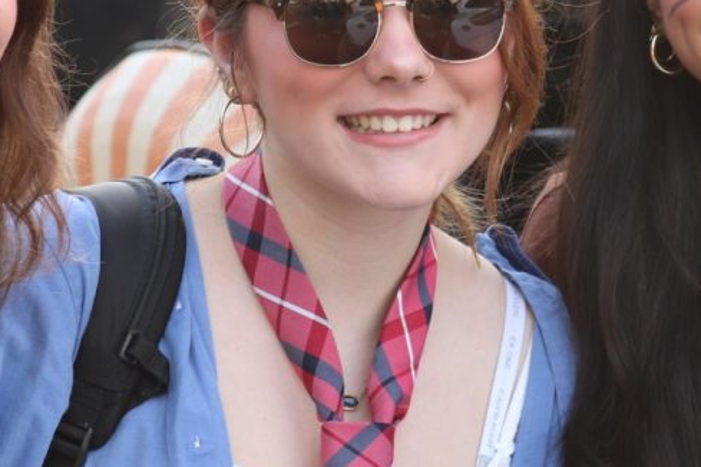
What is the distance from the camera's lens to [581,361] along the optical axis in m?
2.86

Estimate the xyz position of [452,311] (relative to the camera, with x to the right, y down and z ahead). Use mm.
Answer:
(143, 110, 2820)

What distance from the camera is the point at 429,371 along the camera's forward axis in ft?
9.02

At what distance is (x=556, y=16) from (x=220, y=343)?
1263 mm

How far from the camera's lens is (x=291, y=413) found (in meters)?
2.64

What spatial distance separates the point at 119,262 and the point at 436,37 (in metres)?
0.50

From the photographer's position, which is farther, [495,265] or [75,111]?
[75,111]

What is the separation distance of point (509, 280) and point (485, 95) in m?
0.35

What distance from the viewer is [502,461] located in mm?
2695

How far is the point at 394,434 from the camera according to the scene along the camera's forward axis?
2.63 meters

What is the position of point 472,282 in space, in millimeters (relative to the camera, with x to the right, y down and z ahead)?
(175, 71, 2880)

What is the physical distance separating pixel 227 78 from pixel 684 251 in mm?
718

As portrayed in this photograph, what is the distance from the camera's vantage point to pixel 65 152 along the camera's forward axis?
2.62m

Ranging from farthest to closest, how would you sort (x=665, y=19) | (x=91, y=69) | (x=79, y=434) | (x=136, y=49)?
(x=91, y=69), (x=136, y=49), (x=665, y=19), (x=79, y=434)

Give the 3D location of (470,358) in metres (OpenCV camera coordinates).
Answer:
(0.17, 0.17, 2.79)

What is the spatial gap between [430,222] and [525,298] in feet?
0.58

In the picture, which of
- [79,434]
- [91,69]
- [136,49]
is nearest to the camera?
[79,434]

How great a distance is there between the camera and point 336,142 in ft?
8.62

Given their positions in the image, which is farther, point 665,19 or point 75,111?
point 75,111

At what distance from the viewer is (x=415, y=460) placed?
2671mm

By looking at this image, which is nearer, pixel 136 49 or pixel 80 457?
pixel 80 457

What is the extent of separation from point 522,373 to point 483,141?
0.33 metres

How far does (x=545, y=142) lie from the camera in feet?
11.9
